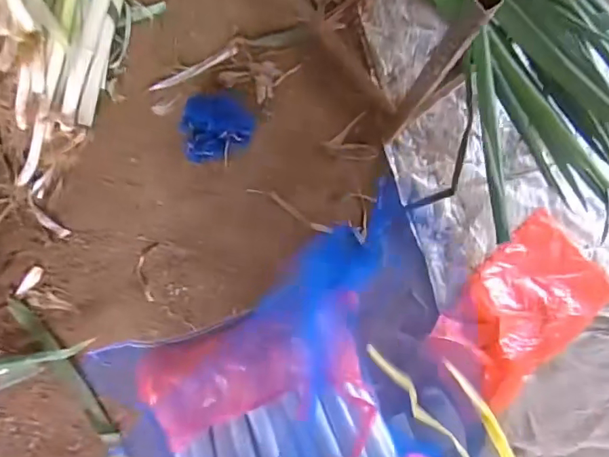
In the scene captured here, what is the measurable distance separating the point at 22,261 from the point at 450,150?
84.5 centimetres

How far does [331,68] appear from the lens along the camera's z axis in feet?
3.17

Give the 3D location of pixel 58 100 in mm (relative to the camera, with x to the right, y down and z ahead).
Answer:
(-443, -232, 869)

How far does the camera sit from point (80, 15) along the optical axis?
2.824ft

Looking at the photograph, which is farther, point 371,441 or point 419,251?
point 419,251

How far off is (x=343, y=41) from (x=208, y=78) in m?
0.28

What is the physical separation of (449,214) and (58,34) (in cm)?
79.1

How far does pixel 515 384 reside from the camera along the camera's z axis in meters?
0.89

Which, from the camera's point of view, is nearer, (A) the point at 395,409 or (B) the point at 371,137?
(A) the point at 395,409

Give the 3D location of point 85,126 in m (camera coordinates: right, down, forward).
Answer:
(-0.403, -0.188, 0.886)

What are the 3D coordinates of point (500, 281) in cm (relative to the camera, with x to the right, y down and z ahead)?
(37.9, 10.3, 92.9)

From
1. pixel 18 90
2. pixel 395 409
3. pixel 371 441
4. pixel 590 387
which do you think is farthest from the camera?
pixel 590 387

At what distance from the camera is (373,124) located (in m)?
0.96

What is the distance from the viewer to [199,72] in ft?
3.09

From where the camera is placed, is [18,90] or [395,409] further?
[18,90]

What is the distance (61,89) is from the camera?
86.4 centimetres

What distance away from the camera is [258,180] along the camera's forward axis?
3.034 feet

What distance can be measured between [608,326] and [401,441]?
521 mm

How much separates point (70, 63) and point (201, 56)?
238 mm

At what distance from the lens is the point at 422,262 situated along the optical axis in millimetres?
939

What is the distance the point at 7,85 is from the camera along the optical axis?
0.82 m

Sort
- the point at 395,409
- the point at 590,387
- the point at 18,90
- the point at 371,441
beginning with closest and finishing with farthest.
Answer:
the point at 371,441 < the point at 395,409 < the point at 18,90 < the point at 590,387
